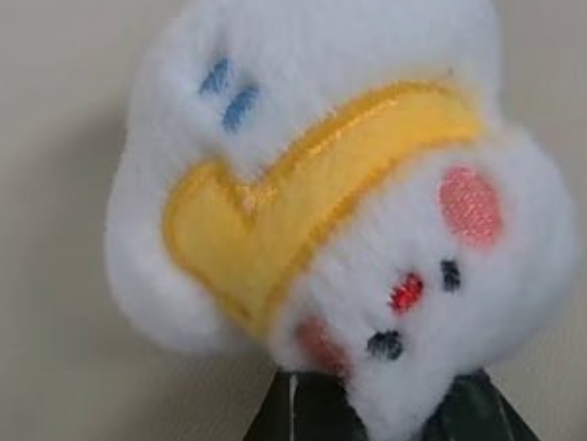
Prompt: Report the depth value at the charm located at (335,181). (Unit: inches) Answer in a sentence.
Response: Relative to the camera, the charm located at (335,181) sits at a depth of 2.9 inches.

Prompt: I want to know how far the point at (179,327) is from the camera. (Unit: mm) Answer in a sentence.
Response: The point at (179,327) sits 87 millimetres from the camera.

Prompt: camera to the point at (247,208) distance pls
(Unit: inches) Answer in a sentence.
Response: The camera is separated from the point at (247,208) by 3.1 inches.

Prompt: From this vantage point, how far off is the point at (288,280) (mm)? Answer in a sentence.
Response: The estimated depth of the point at (288,280) from the camera is 73 millimetres.

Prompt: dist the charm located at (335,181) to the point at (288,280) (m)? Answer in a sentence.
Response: The distance separating the charm located at (335,181) and the point at (288,280) is roughly 0.011 metres.

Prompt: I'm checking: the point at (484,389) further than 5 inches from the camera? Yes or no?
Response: No

